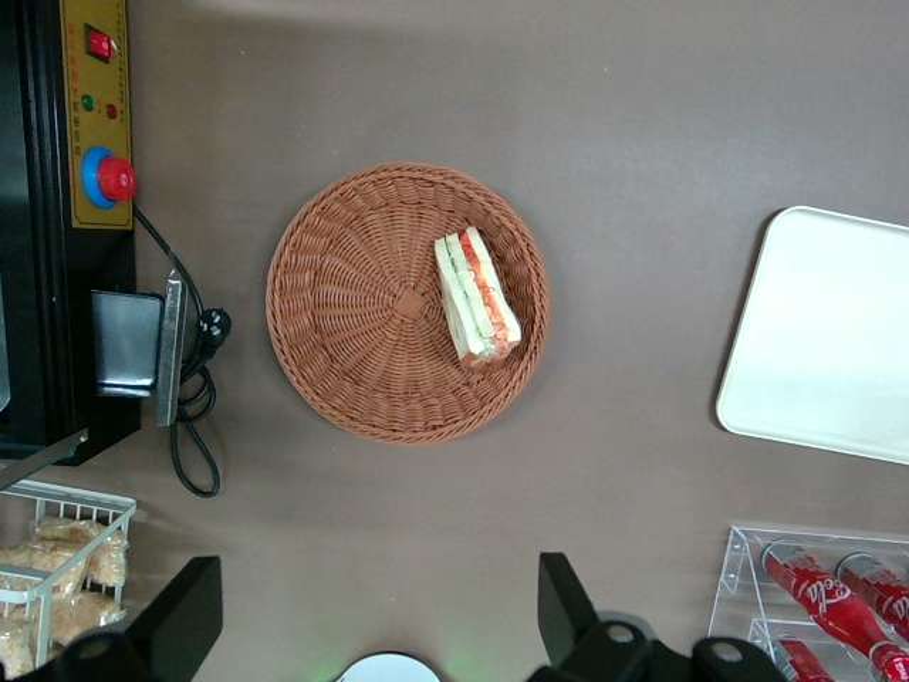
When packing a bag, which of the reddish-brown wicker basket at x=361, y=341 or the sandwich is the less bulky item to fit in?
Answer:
the sandwich
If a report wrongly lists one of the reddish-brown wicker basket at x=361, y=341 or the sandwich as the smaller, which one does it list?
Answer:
the reddish-brown wicker basket
